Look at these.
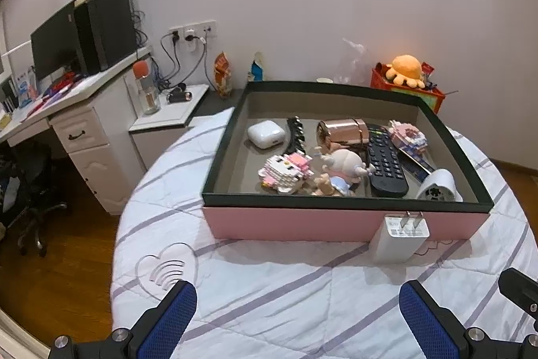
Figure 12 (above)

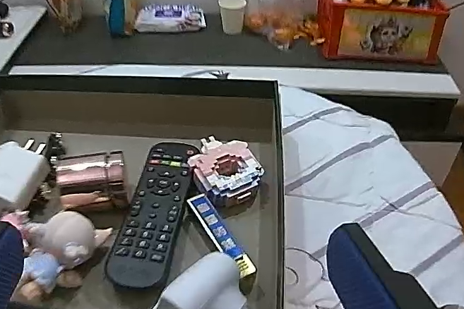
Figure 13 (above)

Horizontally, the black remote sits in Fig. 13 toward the left.
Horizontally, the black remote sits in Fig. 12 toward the right.
